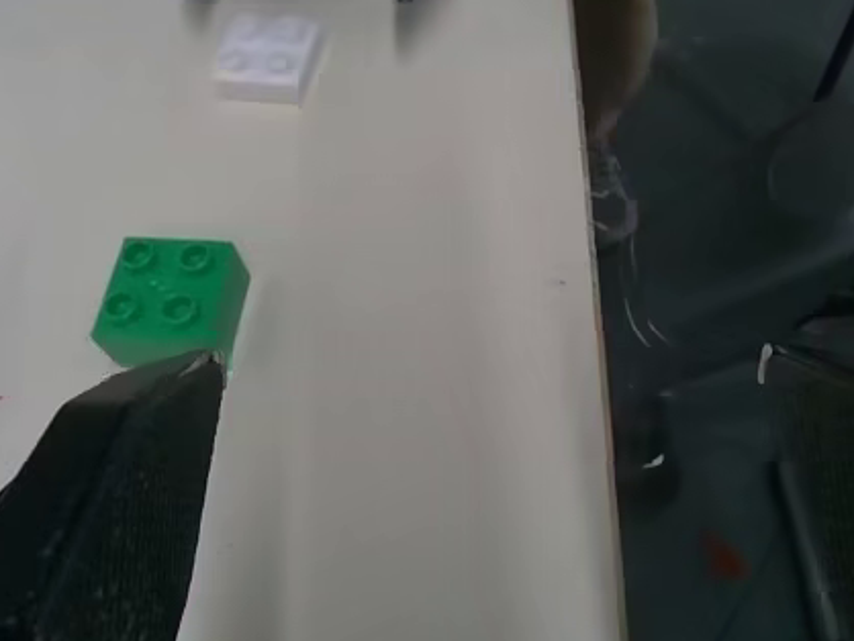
**Question:** What's the camera depth reading for the white block at [268, 54] in m? A rough figure will do. Reply in plain English.
**Answer:** The white block at [268, 54] sits about 0.26 meters away.

**Question:** How wide do my fingers need to spread to hold the white block at [268, 54] in m? A rough figure will do. Reply in plain English.
**Answer:** Close to 0.03 meters.

**Question:** Please compute the straight-line distance between the white block at [268, 54] and the green brick at [172, 299]. [m] A rough figure will do. Reply in plain English.
**Answer:** About 0.10 meters apart.

